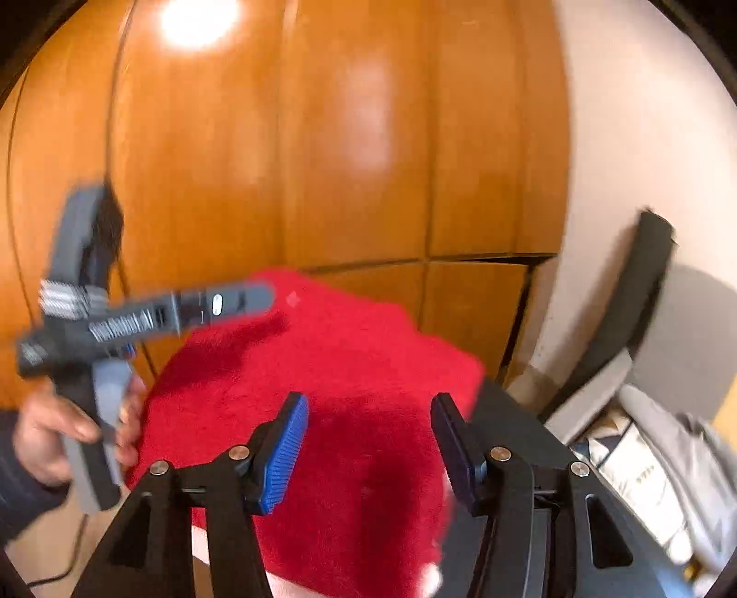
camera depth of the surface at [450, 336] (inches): 32.9
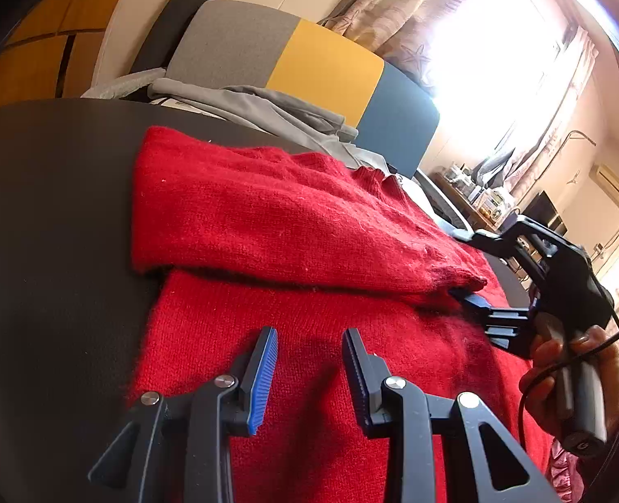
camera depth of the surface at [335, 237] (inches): 6.3
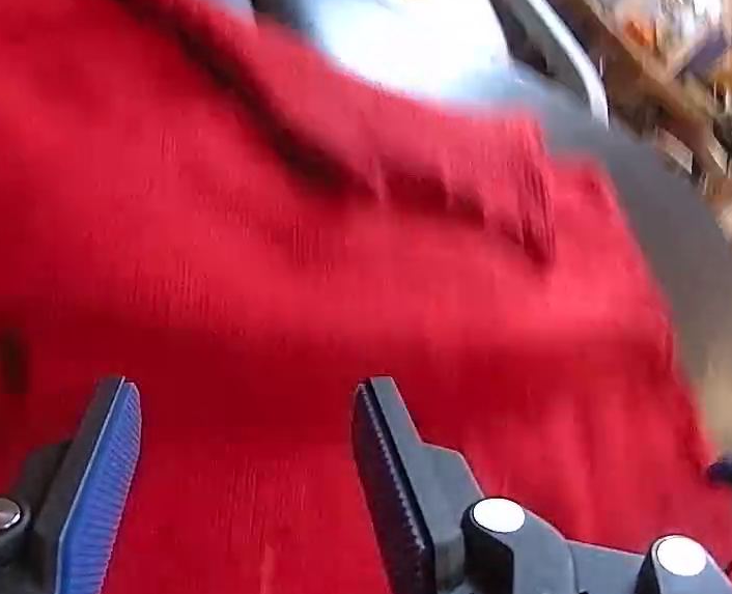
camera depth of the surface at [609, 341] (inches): 13.8
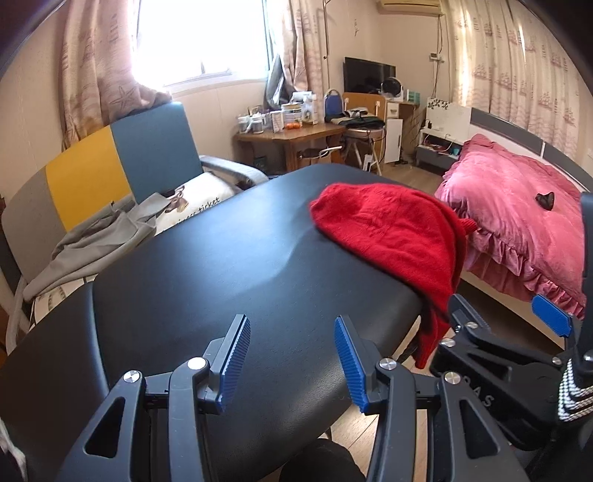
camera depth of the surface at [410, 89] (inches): 75.9
